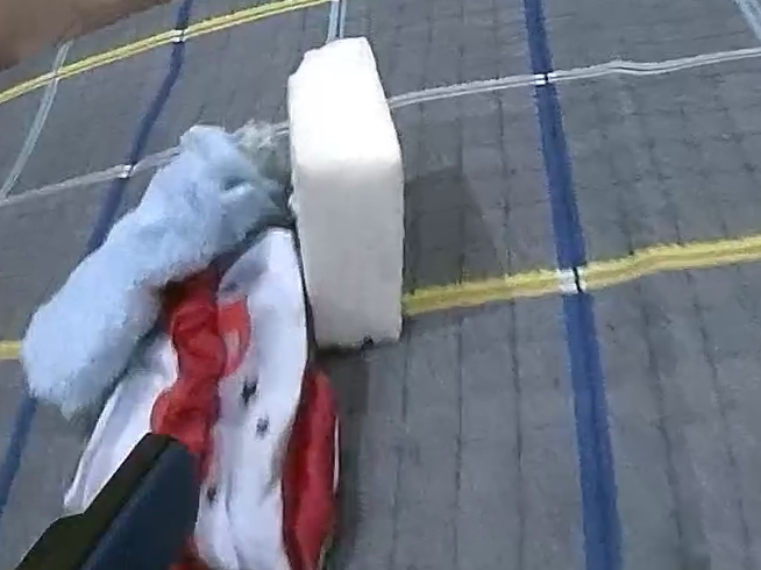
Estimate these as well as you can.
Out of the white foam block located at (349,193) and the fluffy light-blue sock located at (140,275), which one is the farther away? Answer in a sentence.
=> Between the white foam block located at (349,193) and the fluffy light-blue sock located at (140,275), the more distant from the lens is the fluffy light-blue sock.
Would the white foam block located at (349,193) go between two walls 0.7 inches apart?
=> no
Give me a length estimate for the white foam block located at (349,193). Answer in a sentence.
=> The maximum extent of the white foam block located at (349,193) is roughly 3.7 inches.
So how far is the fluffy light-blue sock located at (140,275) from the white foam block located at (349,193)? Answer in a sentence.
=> In the real scene, the fluffy light-blue sock located at (140,275) and the white foam block located at (349,193) are separated by 3.2 inches, point to point.
